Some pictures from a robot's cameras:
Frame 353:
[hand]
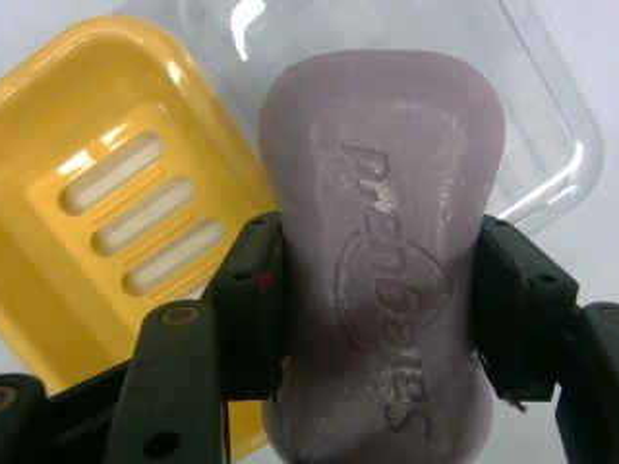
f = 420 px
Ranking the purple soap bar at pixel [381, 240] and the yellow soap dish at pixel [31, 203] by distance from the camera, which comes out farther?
The yellow soap dish
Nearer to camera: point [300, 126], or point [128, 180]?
Point [300, 126]
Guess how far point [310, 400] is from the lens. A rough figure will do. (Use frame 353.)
7 cm
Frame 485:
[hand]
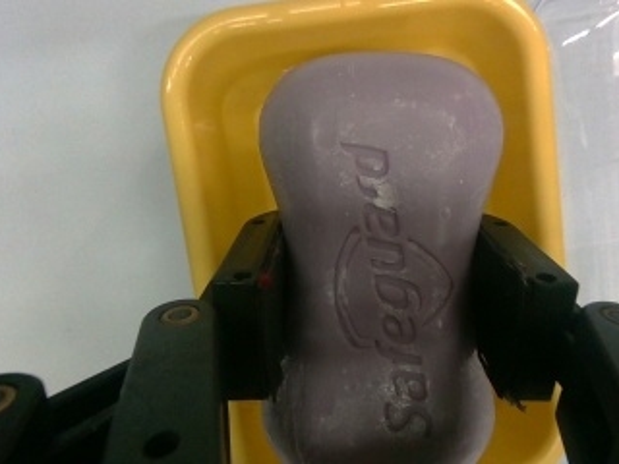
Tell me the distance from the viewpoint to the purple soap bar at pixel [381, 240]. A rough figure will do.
7 cm
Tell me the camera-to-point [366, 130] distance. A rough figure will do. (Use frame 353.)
7 cm
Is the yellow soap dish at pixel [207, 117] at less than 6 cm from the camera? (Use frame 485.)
No
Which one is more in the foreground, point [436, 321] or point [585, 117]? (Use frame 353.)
Point [436, 321]
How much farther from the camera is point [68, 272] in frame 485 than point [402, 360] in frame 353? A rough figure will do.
7 cm
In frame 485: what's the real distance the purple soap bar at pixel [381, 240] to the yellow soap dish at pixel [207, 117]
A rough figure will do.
6 cm
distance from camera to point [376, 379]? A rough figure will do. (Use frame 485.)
7 cm
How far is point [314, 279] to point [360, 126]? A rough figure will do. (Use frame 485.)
3 cm
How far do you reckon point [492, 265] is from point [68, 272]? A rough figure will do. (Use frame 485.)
13 cm
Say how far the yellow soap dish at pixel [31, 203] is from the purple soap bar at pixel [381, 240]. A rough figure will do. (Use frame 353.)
13 cm
